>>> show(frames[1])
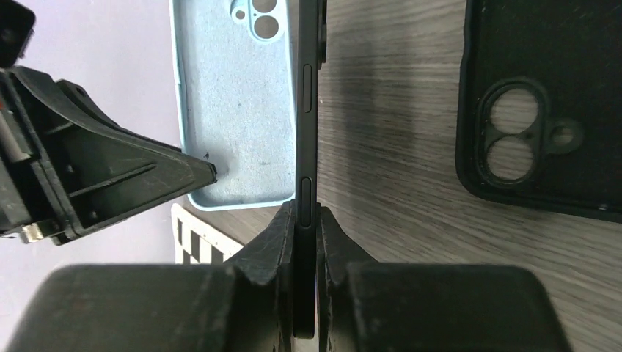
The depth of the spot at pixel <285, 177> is twenty centimetres.
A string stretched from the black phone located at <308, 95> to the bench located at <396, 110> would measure seven centimetres.
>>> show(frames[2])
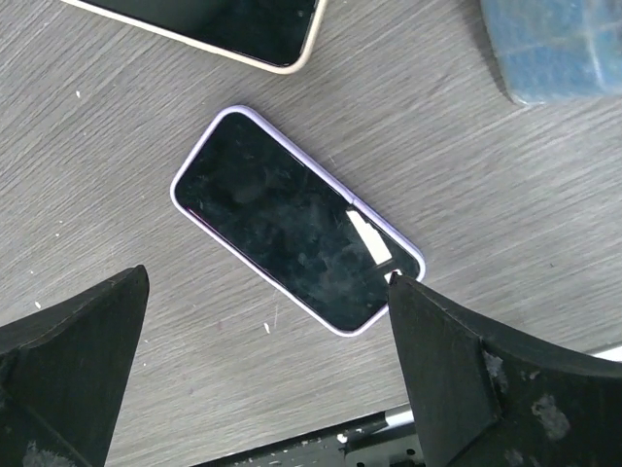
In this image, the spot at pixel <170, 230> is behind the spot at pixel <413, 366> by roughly fifteen centimetres.
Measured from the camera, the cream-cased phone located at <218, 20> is twenty-one centimetres away.
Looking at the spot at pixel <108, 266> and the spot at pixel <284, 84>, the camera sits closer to the spot at pixel <284, 84>.
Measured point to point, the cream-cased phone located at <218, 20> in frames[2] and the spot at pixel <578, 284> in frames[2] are twenty-five centimetres apart.
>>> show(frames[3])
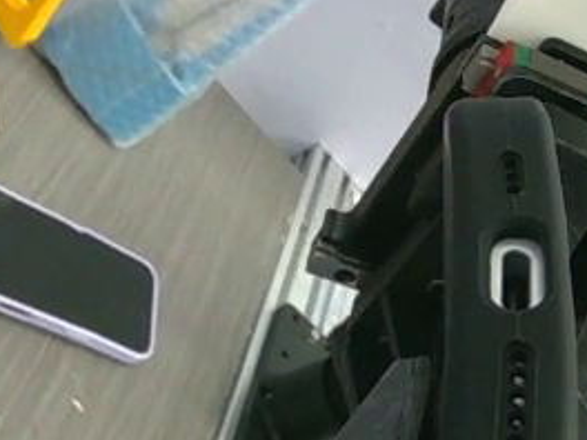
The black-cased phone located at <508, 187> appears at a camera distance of ten centimetres.
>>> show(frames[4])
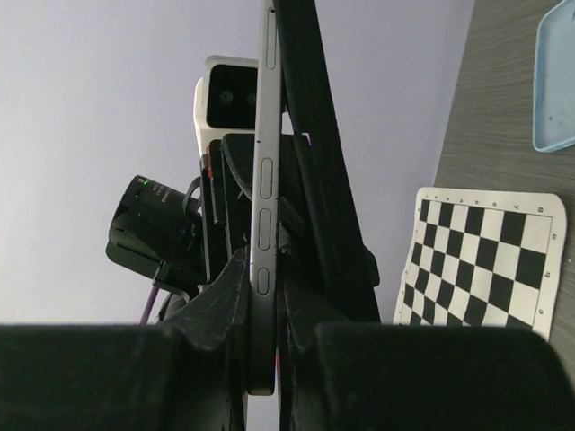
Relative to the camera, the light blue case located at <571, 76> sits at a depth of thirty-eight centimetres.
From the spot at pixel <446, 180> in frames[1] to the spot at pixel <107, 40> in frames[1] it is forty-eight centimetres.
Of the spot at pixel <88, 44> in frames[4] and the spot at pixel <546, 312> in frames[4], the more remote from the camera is the spot at pixel <88, 44> in frames[4].
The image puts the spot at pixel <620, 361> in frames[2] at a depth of twenty-seven centimetres.
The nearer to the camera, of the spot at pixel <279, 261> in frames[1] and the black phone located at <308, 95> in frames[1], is the spot at pixel <279, 261> in frames[1].
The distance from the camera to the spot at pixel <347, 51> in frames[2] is twenty-two centimetres.
